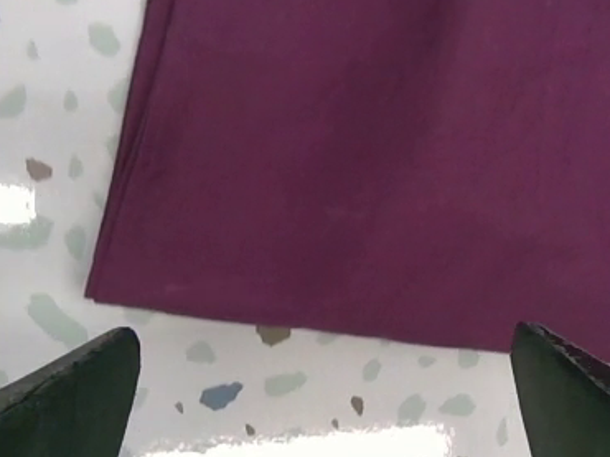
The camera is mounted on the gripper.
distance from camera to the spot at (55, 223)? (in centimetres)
About 28.2 centimetres
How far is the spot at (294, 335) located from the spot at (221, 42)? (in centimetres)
About 14.2 centimetres
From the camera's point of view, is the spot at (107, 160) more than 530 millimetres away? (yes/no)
No
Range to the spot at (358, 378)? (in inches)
About 12.6 inches
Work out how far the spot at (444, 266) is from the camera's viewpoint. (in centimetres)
About 28.5 centimetres
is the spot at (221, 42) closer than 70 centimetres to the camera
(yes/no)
Yes
